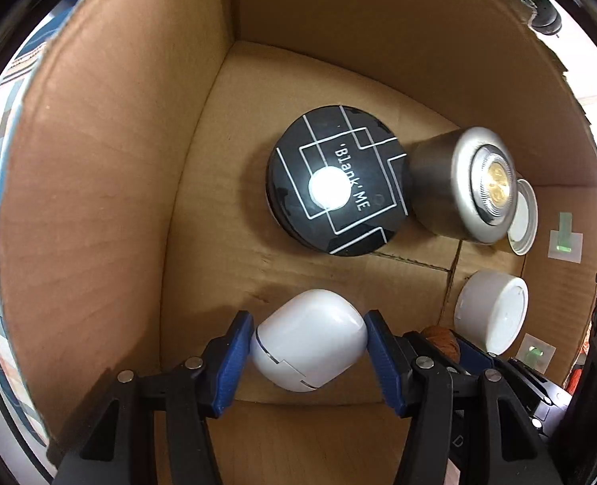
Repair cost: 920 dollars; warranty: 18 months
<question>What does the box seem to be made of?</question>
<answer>It seems to be made of brown cardboard.</answer>
<question>How far is the white earbud case located at [310, 343] from me, looking through this camera (m)? Just the number.</question>
<answer>0.096</answer>
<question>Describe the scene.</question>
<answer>A camera looks down into an open box with a few small items in it, including a round black container with white lines and a silver cylindrical object. A black gripper with blue pads reaches in from the bottom, around a smooth white object. A white cap and part of a brown, wrinkled object can be seen on the right.</answer>
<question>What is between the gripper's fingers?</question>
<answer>A smooth, rounded white case</answer>
<question>From the camera's point of view, which is nearer: the cardboard box located at [106, 179] or the silver puck light located at [461, 185]?</question>
<answer>cardboard box</answer>
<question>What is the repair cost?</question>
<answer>The repair cost is 920 dollars.</answer>
<question>depth of the white cap located at [491, 313]
Use m. Just the number.</question>
<answer>0.127</answer>
<question>Determine whether the walnut located at [441, 337] is positioned farther from the camera than pixel [106, 265].</question>
<answer>yes</answer>
